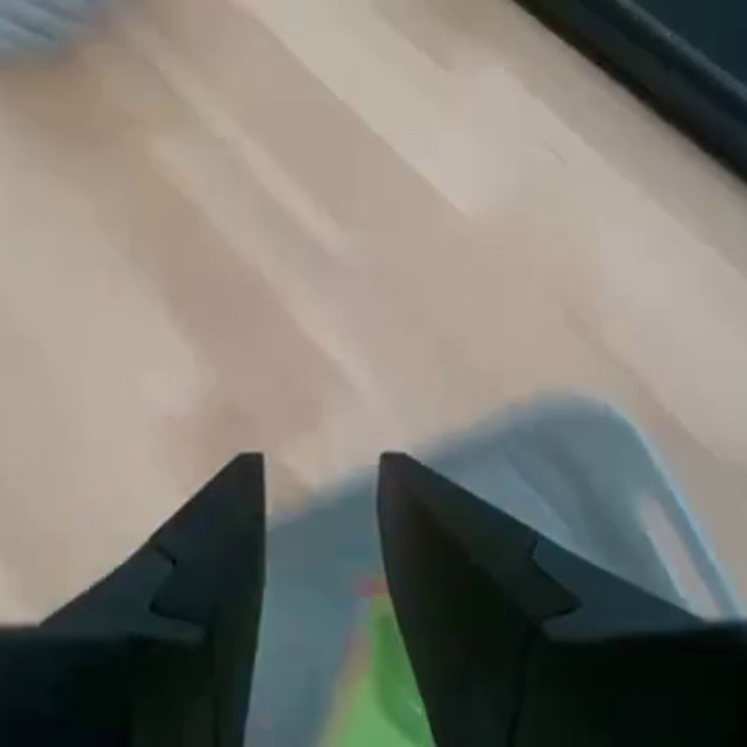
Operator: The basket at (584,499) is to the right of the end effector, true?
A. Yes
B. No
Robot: A.
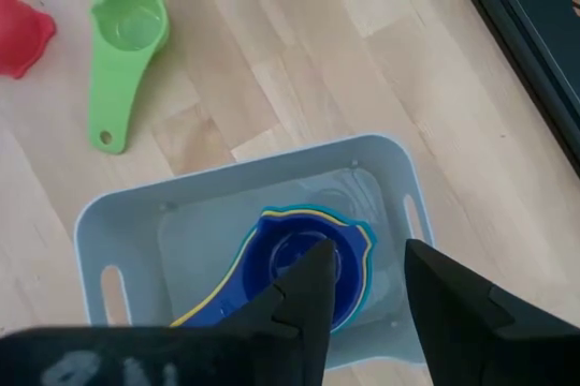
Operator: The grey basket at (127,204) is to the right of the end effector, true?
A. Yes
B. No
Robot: B.
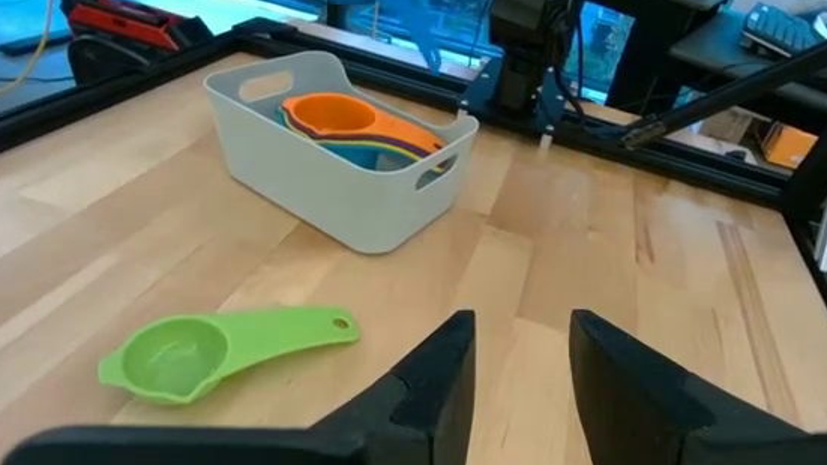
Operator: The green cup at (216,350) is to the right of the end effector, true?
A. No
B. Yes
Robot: A.
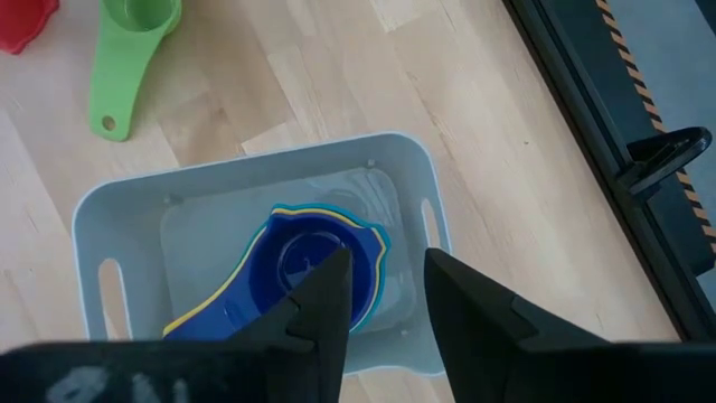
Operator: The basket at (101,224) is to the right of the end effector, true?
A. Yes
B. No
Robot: B.
